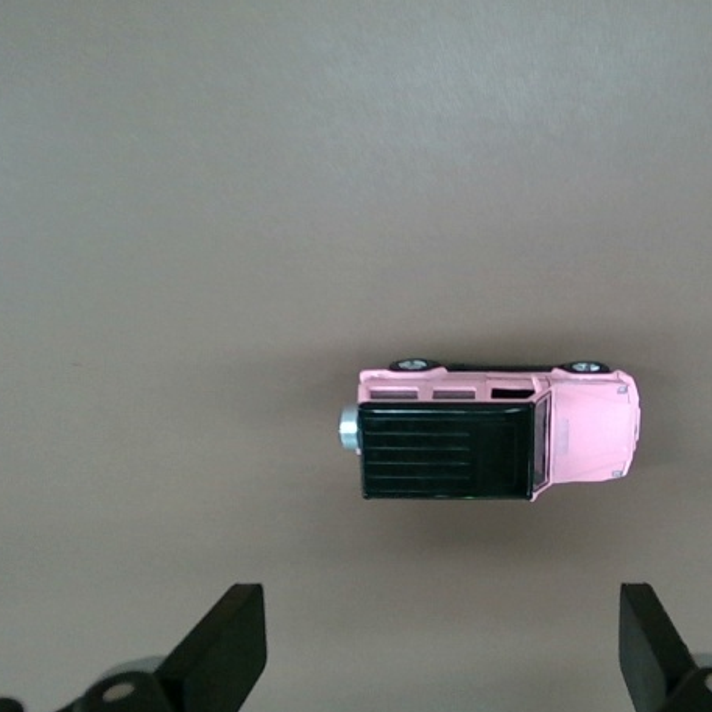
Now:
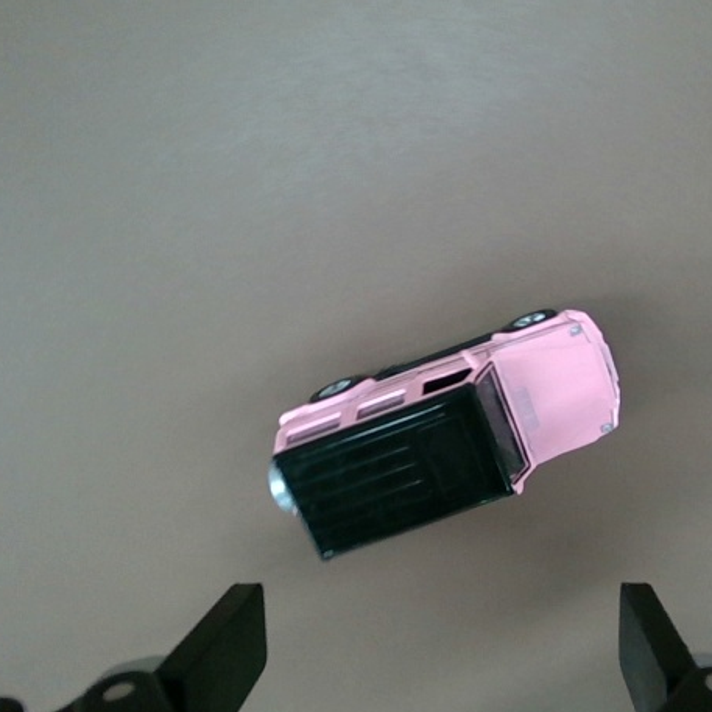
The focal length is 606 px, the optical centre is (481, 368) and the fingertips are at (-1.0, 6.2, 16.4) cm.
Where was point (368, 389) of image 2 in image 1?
[442, 376]
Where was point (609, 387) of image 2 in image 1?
[630, 443]
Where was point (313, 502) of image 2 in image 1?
[376, 450]
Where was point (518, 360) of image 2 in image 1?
[570, 397]
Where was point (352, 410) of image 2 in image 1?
[429, 389]
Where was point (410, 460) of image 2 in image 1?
[464, 445]
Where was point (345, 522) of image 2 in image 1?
[393, 475]
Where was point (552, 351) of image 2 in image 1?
[598, 399]
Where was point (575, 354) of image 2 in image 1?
[615, 408]
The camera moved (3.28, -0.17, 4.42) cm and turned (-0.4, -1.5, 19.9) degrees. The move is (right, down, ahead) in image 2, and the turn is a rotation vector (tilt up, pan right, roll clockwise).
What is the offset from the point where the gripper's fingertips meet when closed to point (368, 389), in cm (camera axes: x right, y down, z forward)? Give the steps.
Same point in image 1: (442, 376)
Lens distortion: small
Without the rotation = (442, 376) rotated by (0.4, 1.5, -19.9) degrees = (462, 382)
Parallax in x = 462 − 368 = 94 px
Pixels from centre = 462 − 481 = -19 px
Depth = (focal length × move right − pixels from centre × move ahead) ÷ parallax = (606 × 3.28 − (-19) × 4.42) ÷ 94 = (1987.68 − (-83.98)) ÷ 94 = 2071.66 ÷ 94 = 22.0 cm
Right of the camera = (x − centre x) × depth ÷ focal length = (368 − 481) × 22.0 ÷ 606 = -4.1 cm
Down from the camera = (y − centre y) × depth ÷ focal length = (389 − 368) × 22.0 ÷ 606 = 0.8 cm
From the fingertips = (right, down, depth) − fingertips = (-4.1, 0.8, 22.0) − (-1.0, 6.2, 16.4) = (-3.1, -5.4, 5.6) cm
Between the fingers? no
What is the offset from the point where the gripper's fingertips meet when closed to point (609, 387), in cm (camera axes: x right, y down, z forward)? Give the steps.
Same point in image 1: (630, 443)
Lens distortion: small
Without the rotation = (630, 443) rotated by (0.4, 1.5, -19.9) degrees = (663, 381)
Parallax in x = 663 − 609 = 54 px
Pixels from centre = 663 − 481 = 182 px
Depth = (focal length × move right − pixels from centre × move ahead) ÷ parallax = (606 × 3.28 − 182 × 4.42) ÷ 54 = (1987.68 − 804.44) ÷ 54 = 1183.24 ÷ 54 = 21.9 cm
Right of the camera = (x − centre x) × depth ÷ focal length = (609 − 481) × 21.9 ÷ 606 = 4.6 cm
Down from the camera = (y − centre y) × depth ÷ focal length = (387 − 368) × 21.9 ÷ 606 = 0.7 cm
From the fingertips = (right, down, depth) − fingertips = (4.6, 0.7, 21.9) − (-1.0, 6.2, 16.4) = (5.6, -5.5, 5.5) cm
Between the fingers? no
